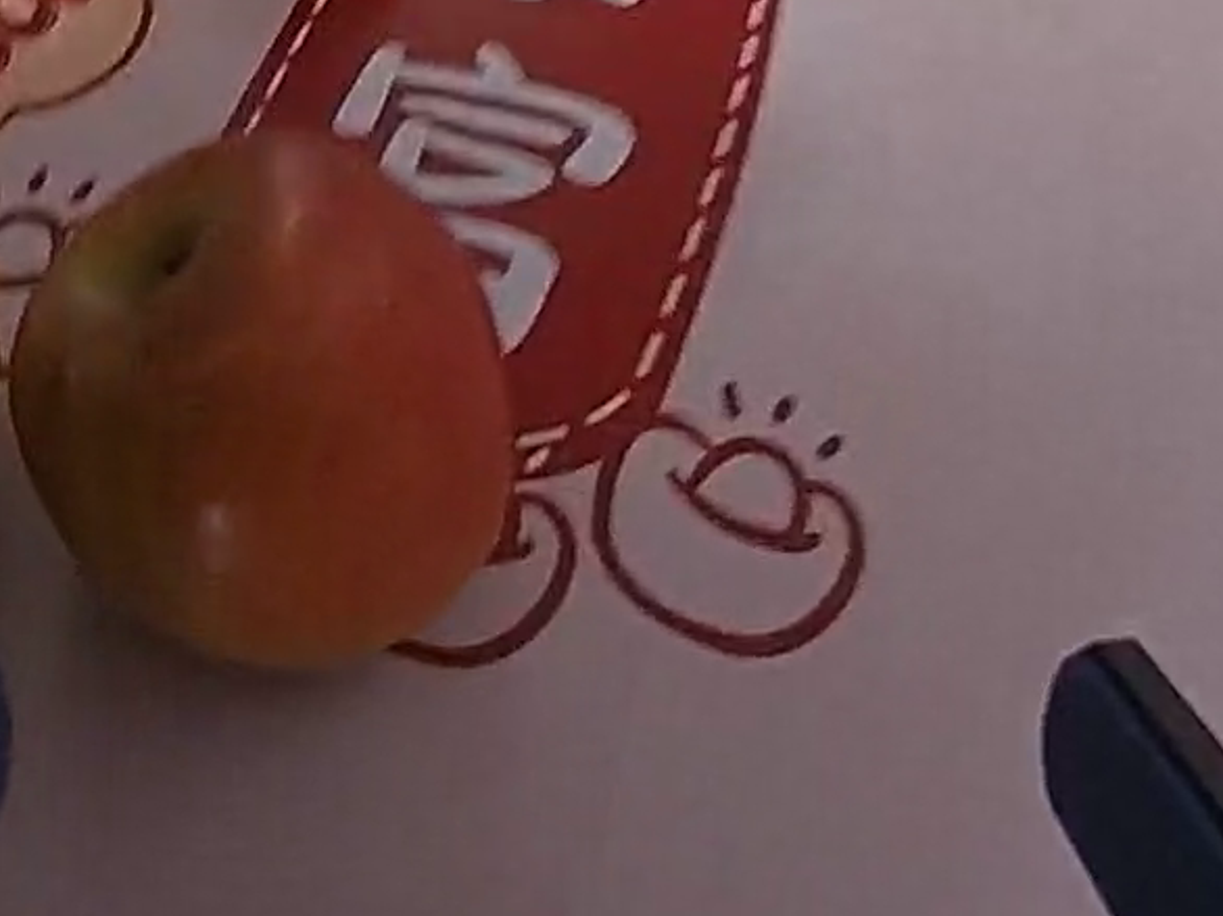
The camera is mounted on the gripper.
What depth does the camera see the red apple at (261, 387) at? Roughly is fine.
14cm
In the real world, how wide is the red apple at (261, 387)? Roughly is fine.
6cm
